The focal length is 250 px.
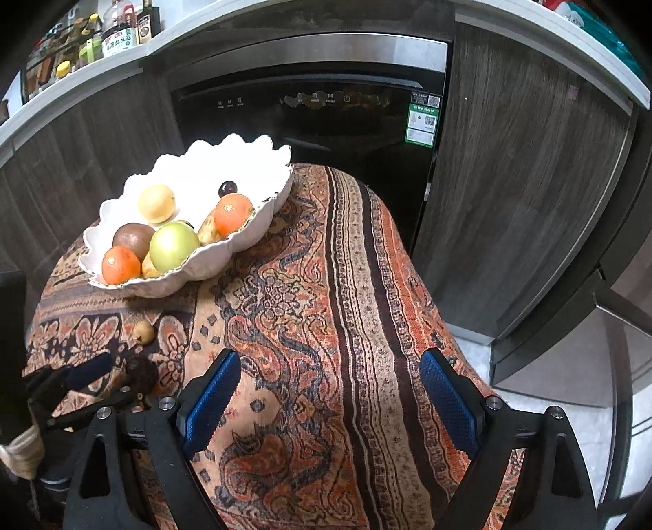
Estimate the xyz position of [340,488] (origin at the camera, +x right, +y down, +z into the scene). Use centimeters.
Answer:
(0.7, 13.0, 11.7)

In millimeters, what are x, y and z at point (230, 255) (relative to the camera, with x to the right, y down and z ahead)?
(-83, -21, 201)

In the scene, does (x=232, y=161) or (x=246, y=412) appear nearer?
(x=246, y=412)

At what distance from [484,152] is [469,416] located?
37.9 cm

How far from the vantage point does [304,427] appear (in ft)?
0.474

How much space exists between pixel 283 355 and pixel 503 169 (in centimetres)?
39.7

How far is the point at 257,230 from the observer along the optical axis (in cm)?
20.7

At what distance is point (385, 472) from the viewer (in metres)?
0.120

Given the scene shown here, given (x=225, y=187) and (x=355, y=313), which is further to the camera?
(x=225, y=187)

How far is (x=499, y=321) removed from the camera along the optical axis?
1.783ft

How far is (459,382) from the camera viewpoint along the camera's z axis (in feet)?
0.261

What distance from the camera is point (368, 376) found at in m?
0.167

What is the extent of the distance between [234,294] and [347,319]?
105mm

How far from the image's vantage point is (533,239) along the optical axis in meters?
0.346

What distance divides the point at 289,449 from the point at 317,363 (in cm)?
6.5

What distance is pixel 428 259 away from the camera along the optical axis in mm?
501

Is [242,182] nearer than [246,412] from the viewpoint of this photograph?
No
